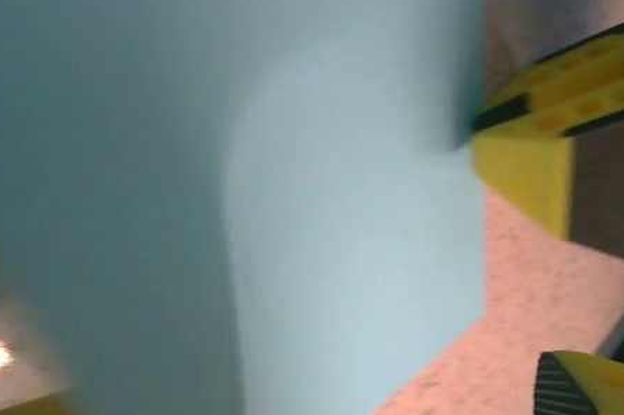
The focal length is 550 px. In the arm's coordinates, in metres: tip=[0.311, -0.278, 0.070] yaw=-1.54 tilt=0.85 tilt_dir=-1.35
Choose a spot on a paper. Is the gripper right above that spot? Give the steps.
Paper: pixel (219, 118)
Where the gripper would land: (214, 263)
Error right in the image ≈ 0.005 m
Error up in the image ≈ 0.035 m
Image right, in the arm's axes = (cos(yaw), sin(yaw)) = (cos(-1.54), sin(-1.54)) = (0.031, -1.000)
Image up, in the arm's axes = (-sin(yaw), cos(yaw)) = (1.000, 0.031)
Move = error right * image right + error up * image up = 0.005 * (0.031, -1.000) + 0.035 * (1.000, 0.031) = (0.035, -0.004) m
Goal = tip + move = (0.311, -0.278) + (0.035, -0.004) = (0.346, -0.282) m
Length of the move = sqrt(0.035^2 + (-0.004)^2) = 0.035 m
Lined up (within 0.02 m)? 0.035 >= 0.02, so no
